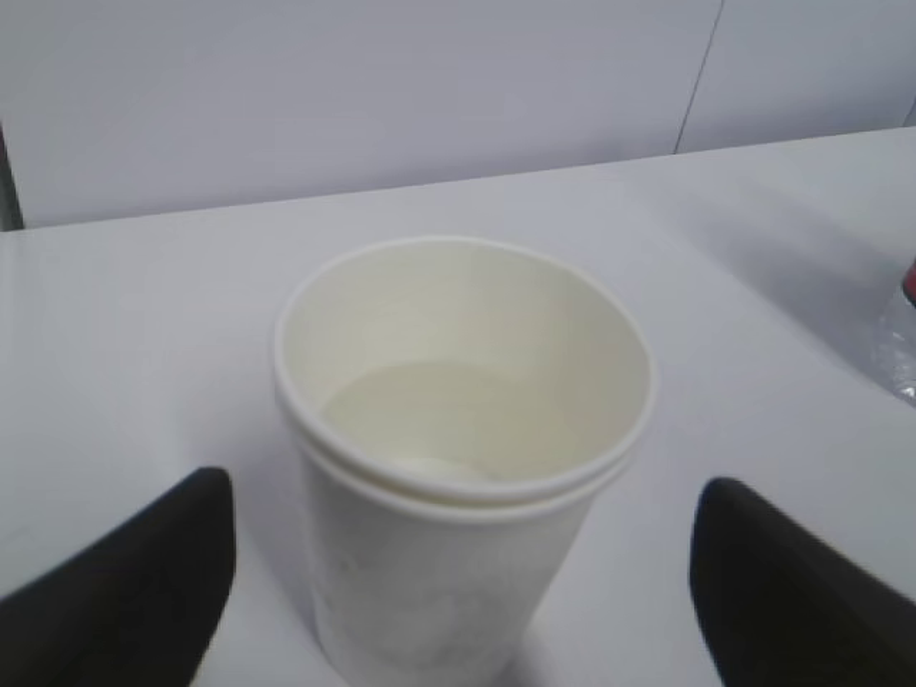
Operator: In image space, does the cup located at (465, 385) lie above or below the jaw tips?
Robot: above
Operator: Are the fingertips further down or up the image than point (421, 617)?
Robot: up
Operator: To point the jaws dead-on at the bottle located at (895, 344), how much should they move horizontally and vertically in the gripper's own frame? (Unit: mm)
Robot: right 174; down 40
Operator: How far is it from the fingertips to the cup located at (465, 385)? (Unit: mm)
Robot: 57
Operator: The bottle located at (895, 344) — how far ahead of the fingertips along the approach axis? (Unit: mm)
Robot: 166
